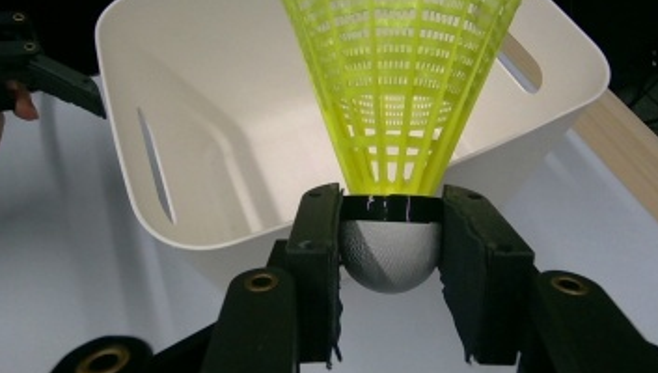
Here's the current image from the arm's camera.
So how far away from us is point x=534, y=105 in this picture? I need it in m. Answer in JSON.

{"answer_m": 0.273}

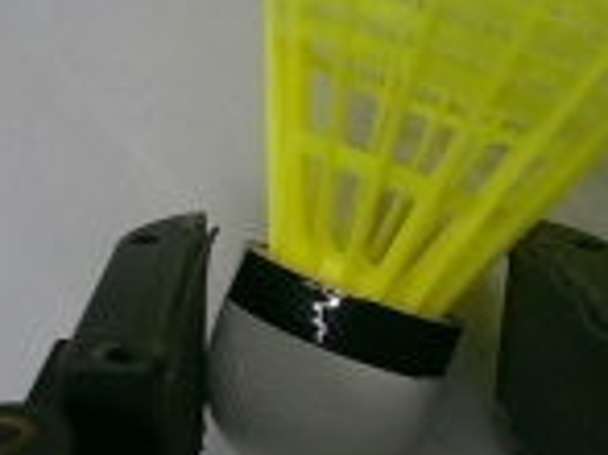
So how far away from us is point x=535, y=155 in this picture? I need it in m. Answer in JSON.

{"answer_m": 0.075}

